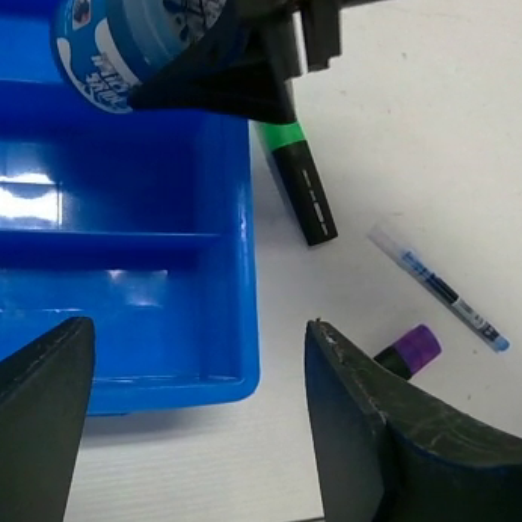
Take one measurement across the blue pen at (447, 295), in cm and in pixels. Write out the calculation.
True size ≈ 14.1 cm
Opposite edges: (372, 229), (508, 349)
Size in pixels = √((508 − 372)² + (349 − 229)²) = 181 px
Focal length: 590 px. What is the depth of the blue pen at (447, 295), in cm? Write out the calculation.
Distance from the camera = focal length × true size ÷ size in pixels = 590 × 14.1 ÷ 181 = 46.0 cm
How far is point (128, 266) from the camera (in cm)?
37.7
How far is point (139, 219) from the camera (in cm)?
38.6
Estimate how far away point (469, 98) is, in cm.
48.8
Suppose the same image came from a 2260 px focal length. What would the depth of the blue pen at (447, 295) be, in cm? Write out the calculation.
Distance from the camera = focal length × true size ÷ size in pixels = 2260 × 14.1 ÷ 181 = 176.1 cm
